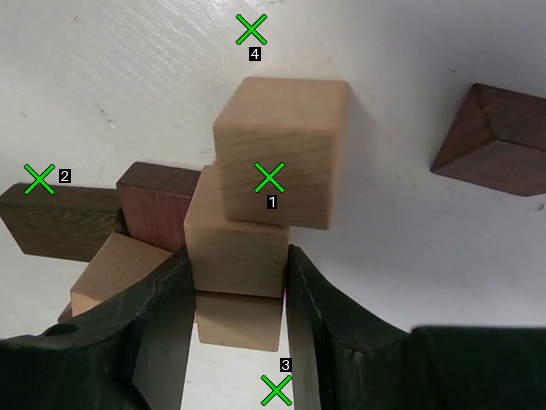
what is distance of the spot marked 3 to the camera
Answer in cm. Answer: Approximately 23.2 cm.
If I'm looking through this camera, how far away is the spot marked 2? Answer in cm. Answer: Approximately 16.7 cm.
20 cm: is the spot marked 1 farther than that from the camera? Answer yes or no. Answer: No.
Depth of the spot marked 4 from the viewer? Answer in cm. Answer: Approximately 11.1 cm.
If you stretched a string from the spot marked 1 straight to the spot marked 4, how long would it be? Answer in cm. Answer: Approximately 4.1 cm.
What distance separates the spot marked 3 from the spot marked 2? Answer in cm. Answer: Approximately 16.5 cm.
